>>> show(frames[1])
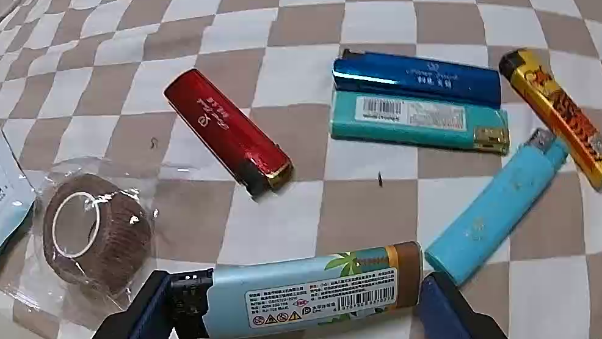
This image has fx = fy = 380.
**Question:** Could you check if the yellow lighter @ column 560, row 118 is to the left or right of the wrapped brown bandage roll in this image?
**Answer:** right

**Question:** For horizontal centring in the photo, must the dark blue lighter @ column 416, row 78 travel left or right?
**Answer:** left

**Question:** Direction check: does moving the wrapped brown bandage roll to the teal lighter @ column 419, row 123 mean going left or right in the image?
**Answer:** right

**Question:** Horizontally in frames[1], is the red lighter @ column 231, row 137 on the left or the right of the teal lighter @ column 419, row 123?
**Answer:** left

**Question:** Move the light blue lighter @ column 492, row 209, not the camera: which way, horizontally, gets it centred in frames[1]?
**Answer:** left

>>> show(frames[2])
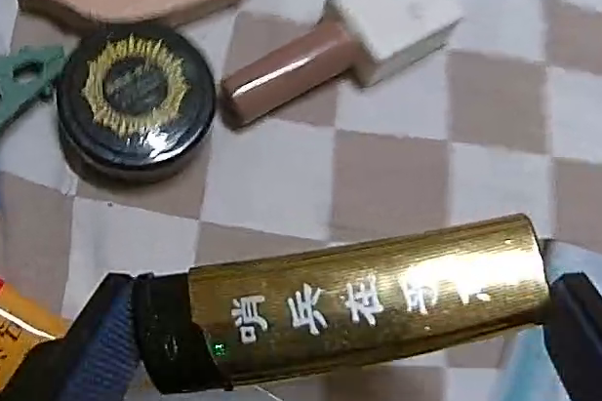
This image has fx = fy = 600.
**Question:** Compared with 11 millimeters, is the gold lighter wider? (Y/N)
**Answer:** Y.

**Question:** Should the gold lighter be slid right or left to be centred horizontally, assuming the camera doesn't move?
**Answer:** left

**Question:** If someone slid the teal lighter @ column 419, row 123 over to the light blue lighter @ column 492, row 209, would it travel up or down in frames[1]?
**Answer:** down

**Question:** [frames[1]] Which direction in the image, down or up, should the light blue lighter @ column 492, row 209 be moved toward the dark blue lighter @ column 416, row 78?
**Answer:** up

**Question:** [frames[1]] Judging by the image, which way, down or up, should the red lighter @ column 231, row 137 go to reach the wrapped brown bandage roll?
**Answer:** down

